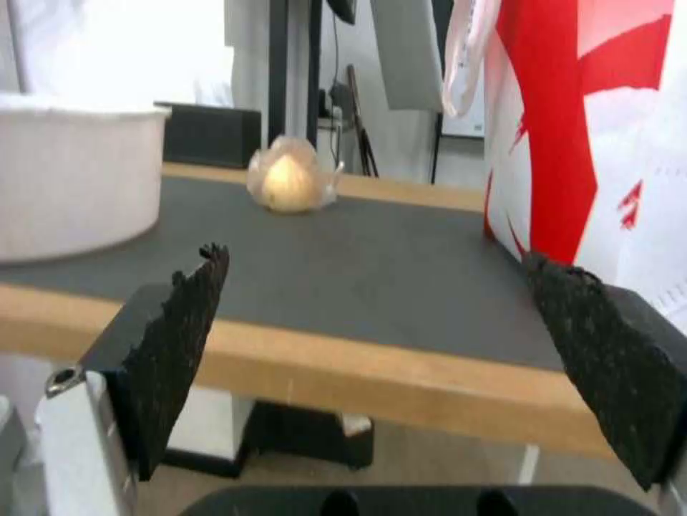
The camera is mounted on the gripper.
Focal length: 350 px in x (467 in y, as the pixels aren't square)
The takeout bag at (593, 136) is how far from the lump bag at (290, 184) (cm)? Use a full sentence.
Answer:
The Euclidean distance from the lump bag at (290, 184) to the takeout bag at (593, 136) measures 33.7 cm.
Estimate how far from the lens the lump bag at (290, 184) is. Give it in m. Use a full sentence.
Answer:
The distance from the camera to the lump bag at (290, 184) is 0.469 m.
